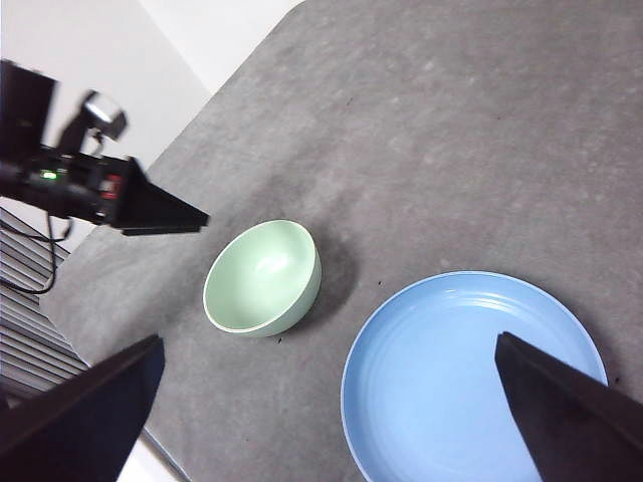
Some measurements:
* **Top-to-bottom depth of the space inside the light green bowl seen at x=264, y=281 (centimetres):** 4.9 cm
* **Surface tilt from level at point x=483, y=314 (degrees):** 5°
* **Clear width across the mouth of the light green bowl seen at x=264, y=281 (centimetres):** 13.2 cm
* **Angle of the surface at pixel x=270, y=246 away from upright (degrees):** 41°
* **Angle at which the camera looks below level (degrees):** 45°
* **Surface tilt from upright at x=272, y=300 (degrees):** 88°
